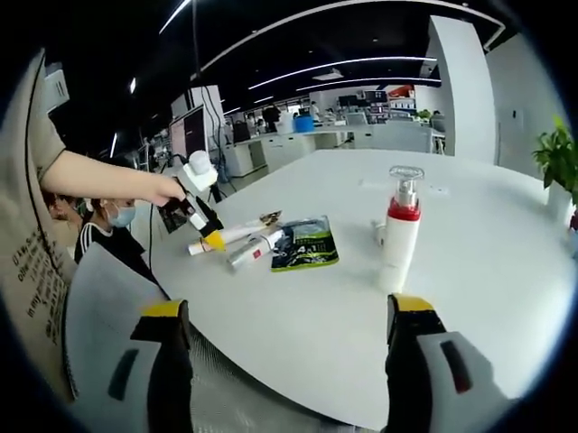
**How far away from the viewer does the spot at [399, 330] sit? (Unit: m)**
0.066 metres

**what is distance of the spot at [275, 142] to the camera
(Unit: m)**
2.915 metres

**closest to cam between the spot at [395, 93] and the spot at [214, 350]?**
the spot at [214, 350]

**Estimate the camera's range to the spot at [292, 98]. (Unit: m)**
4.868 metres

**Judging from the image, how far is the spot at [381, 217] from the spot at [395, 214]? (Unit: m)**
0.229 metres

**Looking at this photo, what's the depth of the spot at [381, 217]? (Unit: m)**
0.382 metres

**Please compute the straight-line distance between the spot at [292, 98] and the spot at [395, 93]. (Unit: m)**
3.051 metres

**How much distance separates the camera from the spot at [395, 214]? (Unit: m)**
0.174 metres

